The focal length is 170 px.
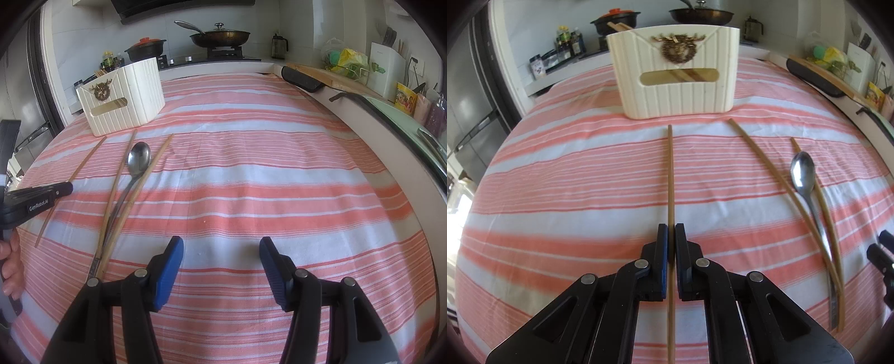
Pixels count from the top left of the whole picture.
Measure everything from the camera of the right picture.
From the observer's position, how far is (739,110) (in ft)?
0.730

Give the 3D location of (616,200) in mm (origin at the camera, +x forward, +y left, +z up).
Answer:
(147, 46, -13)

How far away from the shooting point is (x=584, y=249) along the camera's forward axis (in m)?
0.121

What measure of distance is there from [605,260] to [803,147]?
0.255 metres

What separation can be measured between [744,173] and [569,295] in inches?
6.39

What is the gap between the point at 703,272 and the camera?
7.0cm

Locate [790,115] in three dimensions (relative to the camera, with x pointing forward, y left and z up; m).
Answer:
(0.216, -0.202, 0.115)

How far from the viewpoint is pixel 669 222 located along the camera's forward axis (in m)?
0.127

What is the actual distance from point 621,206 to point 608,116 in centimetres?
16.3

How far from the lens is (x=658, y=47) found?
5.70 inches

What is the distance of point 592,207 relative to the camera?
5.65 inches

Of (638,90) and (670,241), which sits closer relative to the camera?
(670,241)

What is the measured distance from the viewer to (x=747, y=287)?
6.1 cm

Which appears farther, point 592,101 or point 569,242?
point 592,101

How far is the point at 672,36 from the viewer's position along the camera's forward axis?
0.439 feet

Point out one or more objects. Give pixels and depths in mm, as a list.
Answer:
- cream utensil holder (675, 73): 173 mm
- metal spoon (803, 174): 131 mm

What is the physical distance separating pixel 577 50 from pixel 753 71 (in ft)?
3.223

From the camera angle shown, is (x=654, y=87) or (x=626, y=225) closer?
(x=626, y=225)
